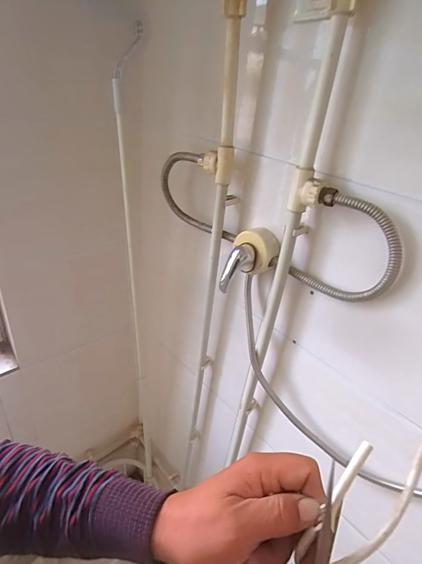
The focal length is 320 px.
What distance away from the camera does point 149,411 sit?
42.87 inches

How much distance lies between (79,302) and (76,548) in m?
0.716

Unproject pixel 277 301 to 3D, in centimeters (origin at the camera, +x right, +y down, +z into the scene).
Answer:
(11.8, 3.5, 57.8)

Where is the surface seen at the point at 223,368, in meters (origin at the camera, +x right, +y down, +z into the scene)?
(0.032, 0.219, 0.822)

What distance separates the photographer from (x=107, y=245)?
88.9 cm

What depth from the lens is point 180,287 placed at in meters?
0.869

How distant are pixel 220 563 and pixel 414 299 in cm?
40.6

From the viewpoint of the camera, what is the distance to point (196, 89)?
62.7cm

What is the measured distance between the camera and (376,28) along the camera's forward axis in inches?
18.08

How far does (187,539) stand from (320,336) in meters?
0.412

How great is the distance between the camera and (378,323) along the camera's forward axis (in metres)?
0.505

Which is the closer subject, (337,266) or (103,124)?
(337,266)

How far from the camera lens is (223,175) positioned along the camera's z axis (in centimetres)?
56.8

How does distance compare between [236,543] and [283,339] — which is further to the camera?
[283,339]

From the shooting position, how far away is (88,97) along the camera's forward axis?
0.643 m

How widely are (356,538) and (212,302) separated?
0.540 metres

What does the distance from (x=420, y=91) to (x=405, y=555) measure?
80.4 cm

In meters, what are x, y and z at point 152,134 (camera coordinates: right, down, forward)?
(-0.145, -0.364, 0.804)

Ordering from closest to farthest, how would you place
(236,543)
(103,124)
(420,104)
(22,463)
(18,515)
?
1. (236,543)
2. (18,515)
3. (22,463)
4. (420,104)
5. (103,124)

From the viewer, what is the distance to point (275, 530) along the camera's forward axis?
0.755ft

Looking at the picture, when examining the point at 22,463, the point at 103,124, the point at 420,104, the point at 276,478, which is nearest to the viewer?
the point at 276,478

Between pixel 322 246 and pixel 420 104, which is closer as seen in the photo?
pixel 322 246

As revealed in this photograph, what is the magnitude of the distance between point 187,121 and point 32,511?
73.4 cm
